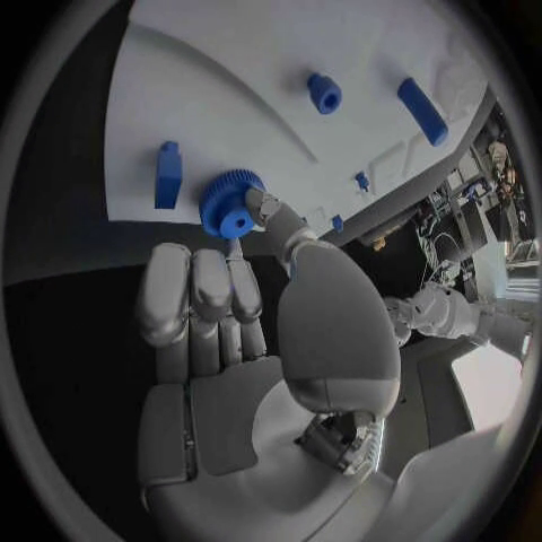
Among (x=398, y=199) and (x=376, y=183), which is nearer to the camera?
(x=376, y=183)

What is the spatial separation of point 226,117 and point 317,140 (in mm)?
68

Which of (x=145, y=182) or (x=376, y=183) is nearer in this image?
(x=145, y=182)

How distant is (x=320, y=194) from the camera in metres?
0.182

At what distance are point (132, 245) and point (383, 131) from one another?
272mm

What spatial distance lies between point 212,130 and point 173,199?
39 mm

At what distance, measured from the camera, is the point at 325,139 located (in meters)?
0.096

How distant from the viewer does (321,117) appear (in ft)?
0.252

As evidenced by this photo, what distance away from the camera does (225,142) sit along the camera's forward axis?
8.1 cm

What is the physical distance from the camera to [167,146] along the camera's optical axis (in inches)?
2.45

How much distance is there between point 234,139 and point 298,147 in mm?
51

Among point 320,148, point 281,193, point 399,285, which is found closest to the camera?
point 320,148

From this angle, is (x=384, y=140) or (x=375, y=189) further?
(x=375, y=189)

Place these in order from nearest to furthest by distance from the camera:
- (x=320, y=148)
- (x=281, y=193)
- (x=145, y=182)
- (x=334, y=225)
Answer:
(x=145, y=182) < (x=320, y=148) < (x=281, y=193) < (x=334, y=225)

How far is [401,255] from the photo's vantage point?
2.113 m

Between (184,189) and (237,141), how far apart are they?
50 mm

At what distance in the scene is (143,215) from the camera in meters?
0.101

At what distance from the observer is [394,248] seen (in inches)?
85.58

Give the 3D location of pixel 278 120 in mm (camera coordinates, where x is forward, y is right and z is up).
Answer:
(77, 7, 75)

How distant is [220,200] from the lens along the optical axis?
0.350 feet

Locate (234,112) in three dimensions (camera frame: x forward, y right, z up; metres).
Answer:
(0.065, -0.018, 0.069)

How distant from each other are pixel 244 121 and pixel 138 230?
12.9 centimetres

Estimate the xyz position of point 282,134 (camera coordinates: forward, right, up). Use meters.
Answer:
(0.088, 0.011, 0.074)
